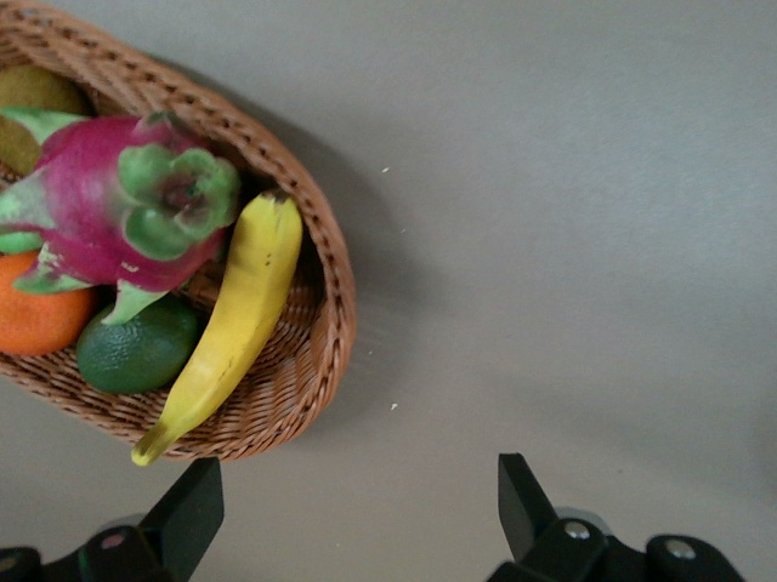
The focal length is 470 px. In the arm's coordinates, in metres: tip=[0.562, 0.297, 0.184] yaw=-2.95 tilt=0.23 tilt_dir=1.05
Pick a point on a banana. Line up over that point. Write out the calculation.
Banana: at (265, 243)
Where the gripper would land: (412, 301)
Error right in the image ≈ -0.071 m
Error up in the image ≈ 0.059 m
Image right, in the arm's axes = (cos(yaw), sin(yaw)) = (cos(-2.95), sin(-2.95)) = (-0.982, -0.190)
Image up, in the arm's axes = (-sin(yaw), cos(yaw)) = (0.190, -0.982)
Move = error right * image right + error up * image up = -0.071 * (-0.982, -0.190) + 0.059 * (0.190, -0.982) = (0.081, -0.044) m
New position = tip + move = (0.562, 0.297) + (0.081, -0.044) = (0.643, 0.253) m
Distance to move = sqrt(0.081^2 + (-0.044)^2) = 0.092 m
Lined up already (within 0.02 m)? 0.092 >= 0.02, so no
